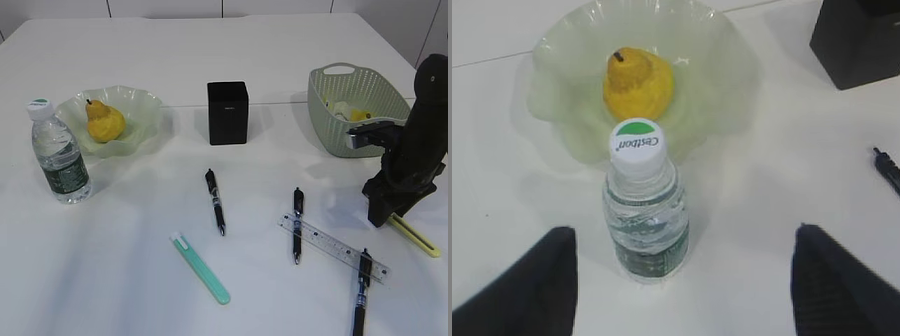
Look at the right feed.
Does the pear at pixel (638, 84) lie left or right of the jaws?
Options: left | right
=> left
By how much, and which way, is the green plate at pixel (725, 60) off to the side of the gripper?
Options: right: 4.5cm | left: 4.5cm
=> right: 4.5cm
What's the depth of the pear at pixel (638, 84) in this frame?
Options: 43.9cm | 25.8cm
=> 43.9cm
